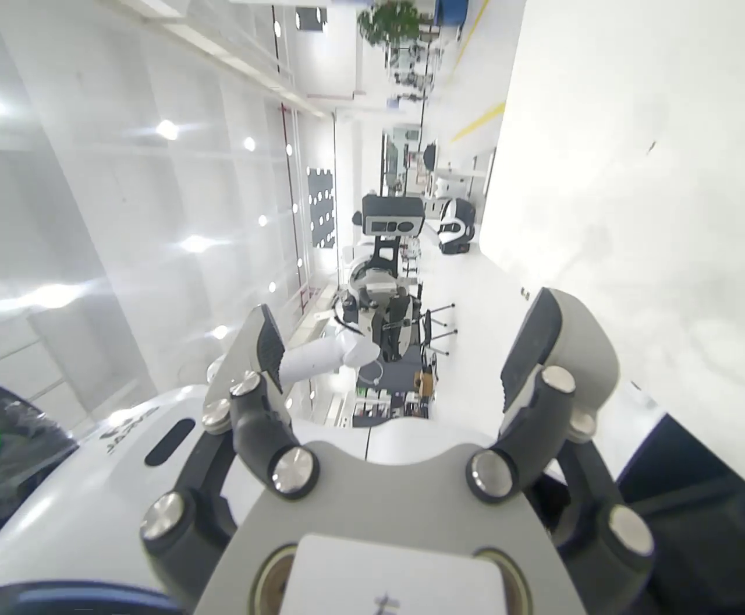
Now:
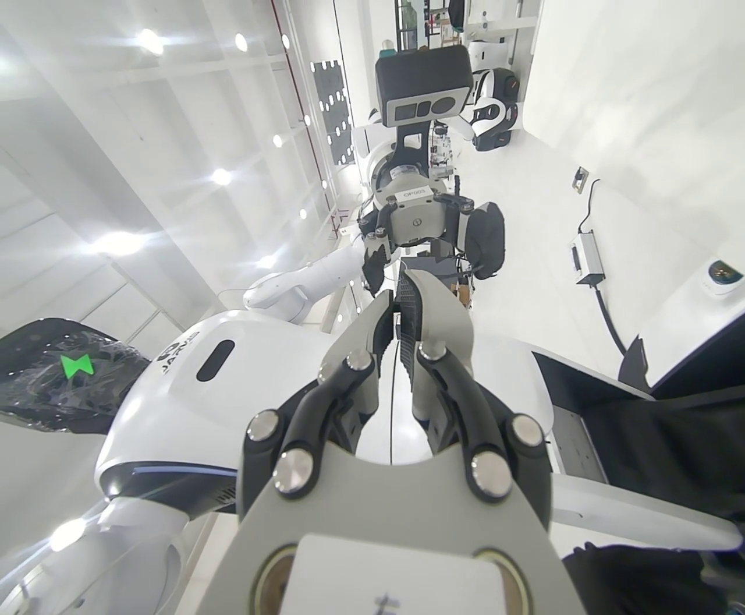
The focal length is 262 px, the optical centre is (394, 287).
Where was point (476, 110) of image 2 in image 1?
[442, 225]
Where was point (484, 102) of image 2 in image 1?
[448, 219]
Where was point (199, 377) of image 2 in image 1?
[148, 461]
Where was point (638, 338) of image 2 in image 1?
hidden
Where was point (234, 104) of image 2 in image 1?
[229, 187]
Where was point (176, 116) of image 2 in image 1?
[169, 187]
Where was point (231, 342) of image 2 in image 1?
[192, 422]
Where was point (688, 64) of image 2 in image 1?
[578, 240]
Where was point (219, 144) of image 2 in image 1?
[204, 216]
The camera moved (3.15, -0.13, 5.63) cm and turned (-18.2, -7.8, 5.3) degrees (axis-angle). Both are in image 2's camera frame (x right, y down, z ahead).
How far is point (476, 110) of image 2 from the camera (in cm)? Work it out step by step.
Match in image 1: (442, 225)
Lens distortion: small
With the camera's turn undone = (442, 225) rotated by (18.2, 7.8, -5.3) degrees = (479, 115)
Disparity in y = 115 - 110 = 5 px, too small to triangulate
Estimated depth ≈ 241.5 cm
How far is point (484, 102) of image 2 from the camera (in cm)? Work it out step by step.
Match in image 1: (448, 219)
Lens distortion: small
With the camera's turn undone = (448, 219) rotated by (18.2, 7.8, -5.3) degrees = (486, 105)
Disparity in y = 105 - 102 = 3 px, too small to triangulate
Estimated depth ≈ 238.0 cm
